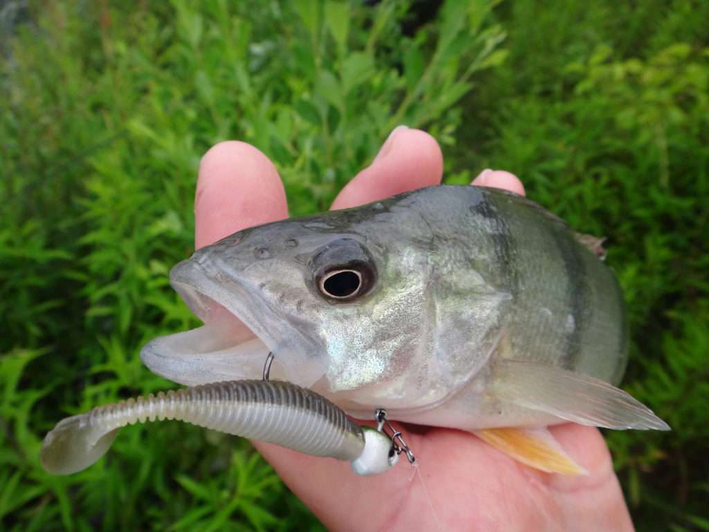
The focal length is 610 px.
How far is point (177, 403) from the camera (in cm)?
12.1
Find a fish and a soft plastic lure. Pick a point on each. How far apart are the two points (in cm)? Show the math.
Fish: at (417, 320), depth ~ 16.0 cm
Soft plastic lure: at (228, 417), depth ~ 12.5 cm
Offset across the image ~ 4.5 cm
Depth offset = 16.0 - 12.5 = 3.5 cm
Total distance = sqrt(offset across the image**2 + depth offset**2) = sqrt(4.5**2 + 3.5**2) = 5.7 cm
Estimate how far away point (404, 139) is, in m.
0.22
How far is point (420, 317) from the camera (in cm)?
16.1
